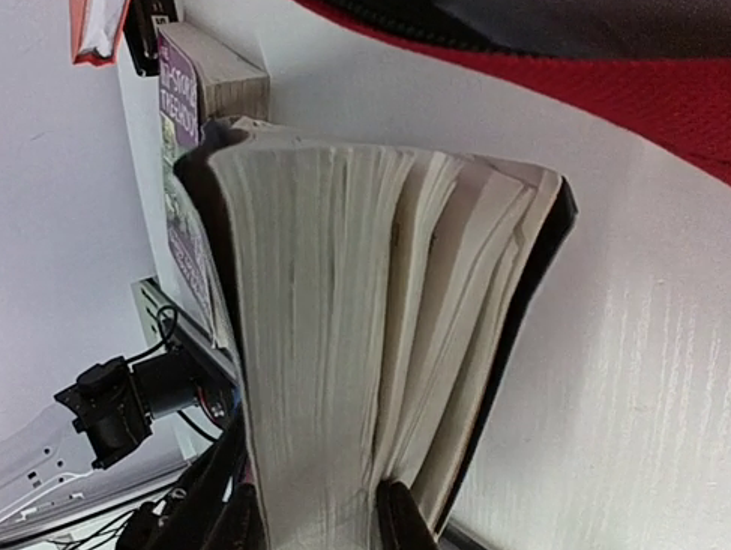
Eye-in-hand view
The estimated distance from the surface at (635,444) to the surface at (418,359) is 10 centimetres.
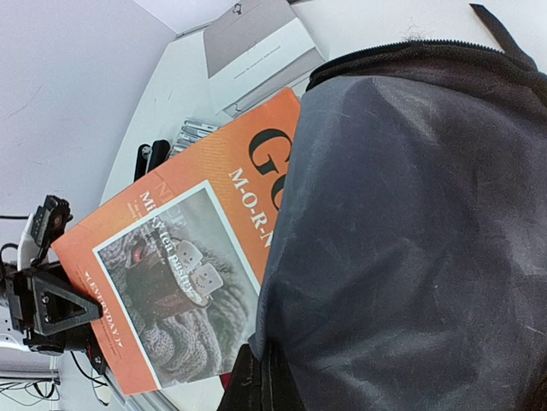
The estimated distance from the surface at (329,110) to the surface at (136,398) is 52 centimetres.
